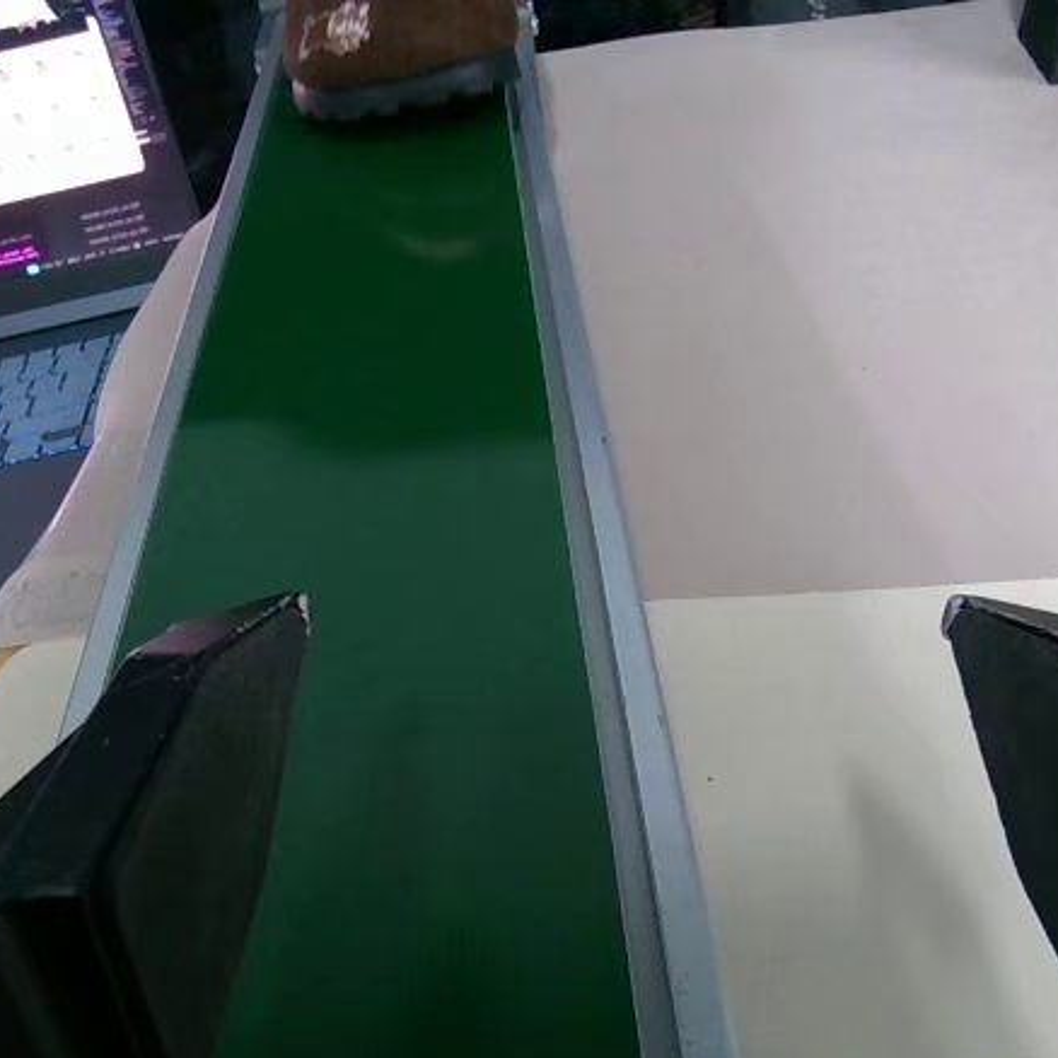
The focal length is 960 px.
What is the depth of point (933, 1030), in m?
0.16
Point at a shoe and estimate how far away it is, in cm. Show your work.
Position in the image: (397, 42)
Edge pixels: (283, 60), (508, 60)
Span in pixels = 508 - 283 = 225 px
Real span ≈ 7.3 cm
Depth = focal length · real span / span in pixels = 960 · 7.3 / 225 = 31.1 cm
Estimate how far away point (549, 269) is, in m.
0.22
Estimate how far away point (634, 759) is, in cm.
13.5
